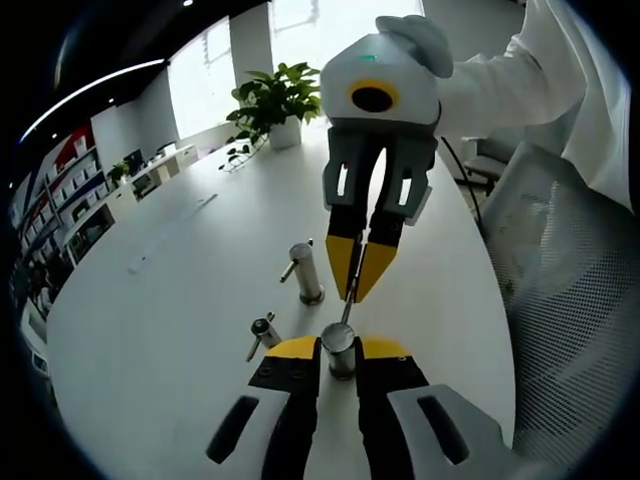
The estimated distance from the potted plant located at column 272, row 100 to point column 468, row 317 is 831 millimetres.
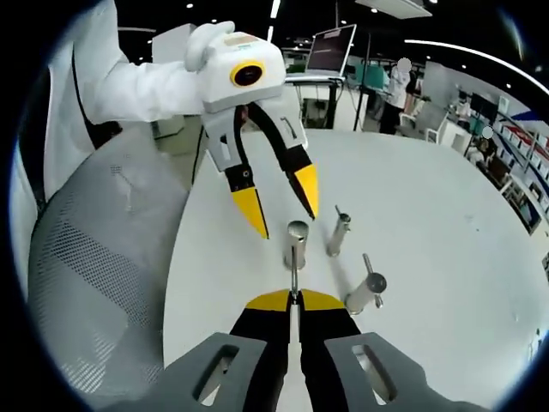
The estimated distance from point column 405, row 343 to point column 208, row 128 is 299 millimetres.
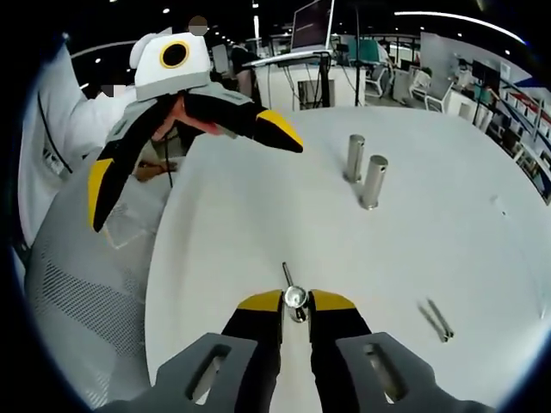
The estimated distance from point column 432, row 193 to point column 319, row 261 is 205 millimetres.
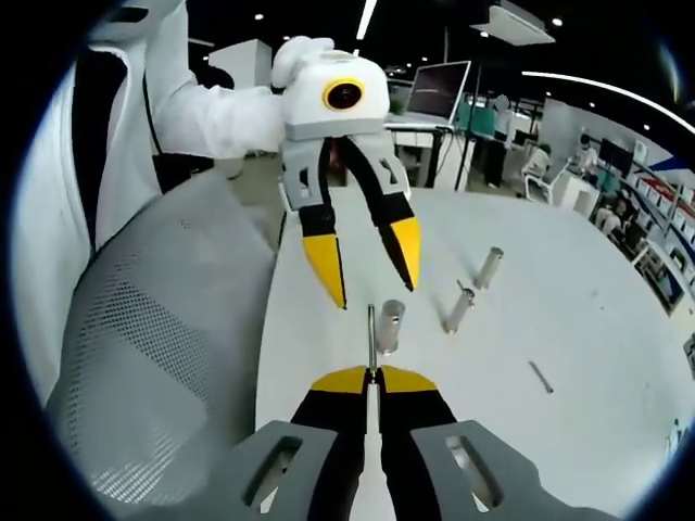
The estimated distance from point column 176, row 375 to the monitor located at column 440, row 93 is 894 millimetres.
